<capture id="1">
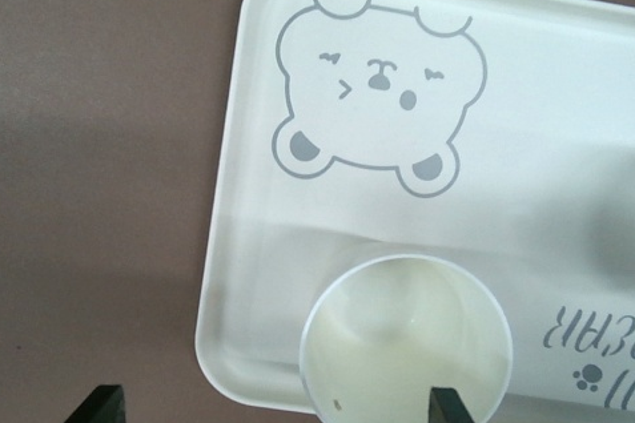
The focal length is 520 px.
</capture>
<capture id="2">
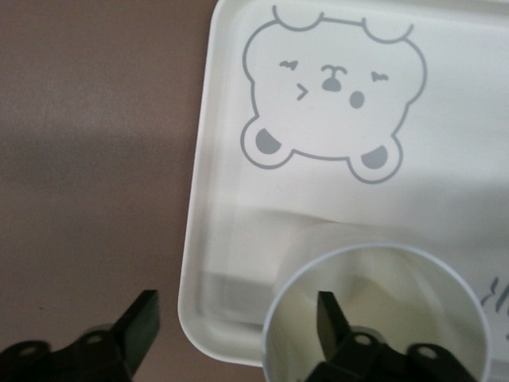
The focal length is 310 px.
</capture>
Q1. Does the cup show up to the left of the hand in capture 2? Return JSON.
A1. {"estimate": false}

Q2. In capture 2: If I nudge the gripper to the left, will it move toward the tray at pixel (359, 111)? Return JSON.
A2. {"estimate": false}

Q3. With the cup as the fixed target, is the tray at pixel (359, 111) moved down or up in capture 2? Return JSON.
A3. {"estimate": "down"}

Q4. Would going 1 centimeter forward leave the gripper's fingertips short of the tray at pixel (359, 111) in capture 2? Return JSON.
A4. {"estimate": true}

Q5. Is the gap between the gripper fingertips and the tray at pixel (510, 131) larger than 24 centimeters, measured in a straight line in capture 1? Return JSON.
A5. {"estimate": false}

